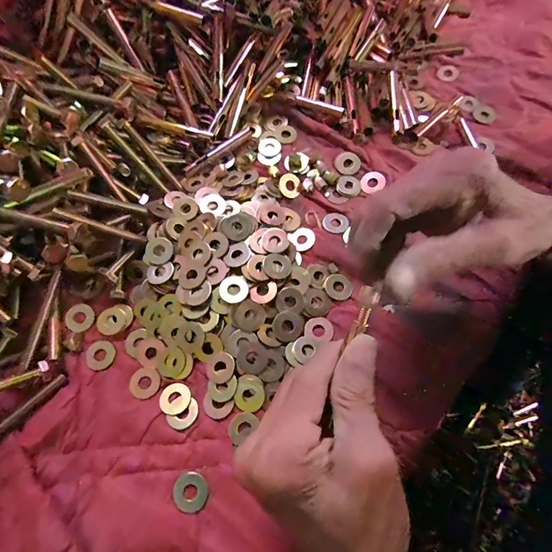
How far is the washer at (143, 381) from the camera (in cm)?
29.2
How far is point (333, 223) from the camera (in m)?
0.350
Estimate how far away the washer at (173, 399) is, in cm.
28.3
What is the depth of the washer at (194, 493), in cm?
25.8
